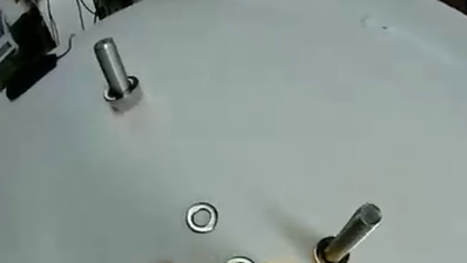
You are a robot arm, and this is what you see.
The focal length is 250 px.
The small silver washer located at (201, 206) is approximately 0.019 m in width.
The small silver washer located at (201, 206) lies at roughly 0.146 m from the camera.
